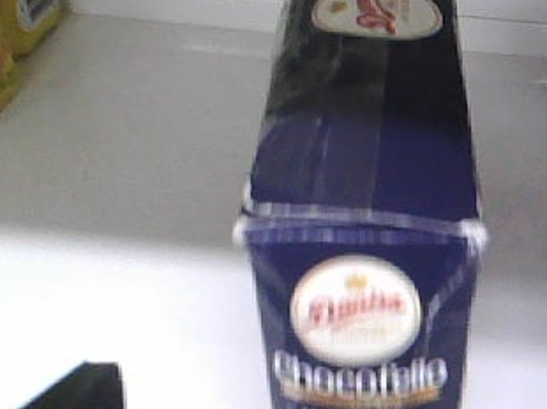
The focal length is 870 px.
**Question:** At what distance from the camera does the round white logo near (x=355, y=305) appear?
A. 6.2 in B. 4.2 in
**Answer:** A. 6.2 in

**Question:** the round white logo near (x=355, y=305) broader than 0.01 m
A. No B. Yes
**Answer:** B. Yes

